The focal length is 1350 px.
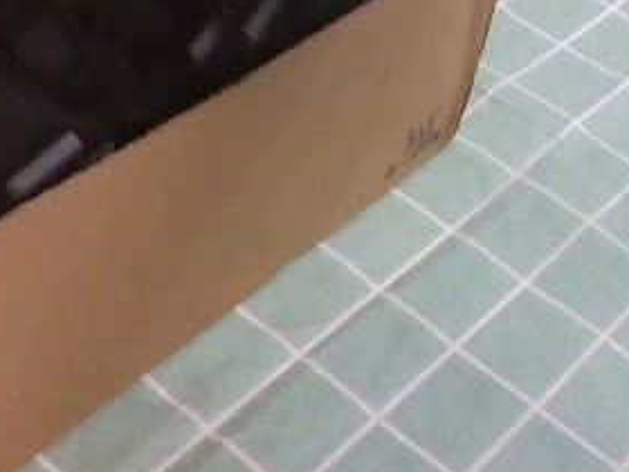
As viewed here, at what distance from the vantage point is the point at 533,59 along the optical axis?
61.3 cm

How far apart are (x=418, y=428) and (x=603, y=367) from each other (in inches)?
3.06

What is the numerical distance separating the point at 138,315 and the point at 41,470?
5.9 centimetres

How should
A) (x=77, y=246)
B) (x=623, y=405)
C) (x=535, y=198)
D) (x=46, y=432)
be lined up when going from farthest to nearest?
(x=535, y=198)
(x=623, y=405)
(x=46, y=432)
(x=77, y=246)

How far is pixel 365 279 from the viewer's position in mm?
518

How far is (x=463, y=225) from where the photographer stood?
54.1cm

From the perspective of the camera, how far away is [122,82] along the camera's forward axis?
16.32 inches

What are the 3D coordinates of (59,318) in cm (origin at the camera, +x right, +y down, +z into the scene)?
(-7.5, 2.4, 41.3)

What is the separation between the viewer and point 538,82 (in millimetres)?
604

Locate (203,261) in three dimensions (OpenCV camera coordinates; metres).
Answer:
(-0.037, 0.009, 0.462)

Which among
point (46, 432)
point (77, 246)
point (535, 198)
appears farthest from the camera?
point (535, 198)

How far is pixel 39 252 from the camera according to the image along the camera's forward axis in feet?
1.26

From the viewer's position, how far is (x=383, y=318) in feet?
1.66

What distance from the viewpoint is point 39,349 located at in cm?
41.5

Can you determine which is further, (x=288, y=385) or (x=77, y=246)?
(x=288, y=385)

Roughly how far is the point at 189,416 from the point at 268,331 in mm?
46

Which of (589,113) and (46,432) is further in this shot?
(589,113)

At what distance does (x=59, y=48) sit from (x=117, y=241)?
2.33 inches

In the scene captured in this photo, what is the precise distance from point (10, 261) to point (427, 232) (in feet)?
0.68

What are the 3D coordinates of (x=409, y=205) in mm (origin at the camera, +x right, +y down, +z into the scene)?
(38, -12, 545)

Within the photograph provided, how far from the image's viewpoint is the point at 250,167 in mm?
444

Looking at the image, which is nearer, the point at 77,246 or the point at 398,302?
the point at 77,246

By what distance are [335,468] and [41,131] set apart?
15.1cm
